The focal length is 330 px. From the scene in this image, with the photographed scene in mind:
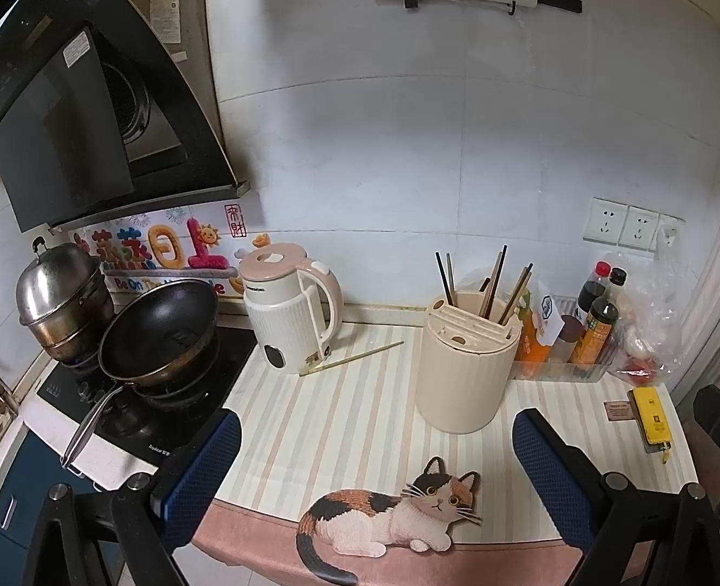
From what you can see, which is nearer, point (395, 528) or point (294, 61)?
point (395, 528)

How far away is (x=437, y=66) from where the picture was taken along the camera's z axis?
437 millimetres

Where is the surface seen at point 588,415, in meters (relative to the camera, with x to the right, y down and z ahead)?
(0.444, 0.233, 0.502)

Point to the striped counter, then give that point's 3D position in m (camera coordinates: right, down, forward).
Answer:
(318, 434), at (-0.075, 0.248, 0.547)

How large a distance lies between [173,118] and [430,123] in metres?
0.43

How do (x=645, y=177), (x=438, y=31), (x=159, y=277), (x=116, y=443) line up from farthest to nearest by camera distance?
(x=159, y=277) > (x=116, y=443) > (x=645, y=177) > (x=438, y=31)

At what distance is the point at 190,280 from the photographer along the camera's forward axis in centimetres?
71.5

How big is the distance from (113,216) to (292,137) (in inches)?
19.40

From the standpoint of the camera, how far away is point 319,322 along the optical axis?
2.100 feet

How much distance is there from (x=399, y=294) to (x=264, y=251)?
305mm

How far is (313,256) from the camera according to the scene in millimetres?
714

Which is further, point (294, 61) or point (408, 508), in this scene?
point (294, 61)

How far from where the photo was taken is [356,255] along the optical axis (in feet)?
2.27

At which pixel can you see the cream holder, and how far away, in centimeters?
[467,363], 41.8 centimeters

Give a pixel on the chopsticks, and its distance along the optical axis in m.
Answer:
(493,287), 0.491 m

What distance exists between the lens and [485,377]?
0.43m

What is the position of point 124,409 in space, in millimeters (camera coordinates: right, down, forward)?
(-547, 254, 586)

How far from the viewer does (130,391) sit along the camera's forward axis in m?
0.62

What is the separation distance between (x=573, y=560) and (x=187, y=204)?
0.93 m

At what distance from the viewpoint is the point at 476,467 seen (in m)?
0.47
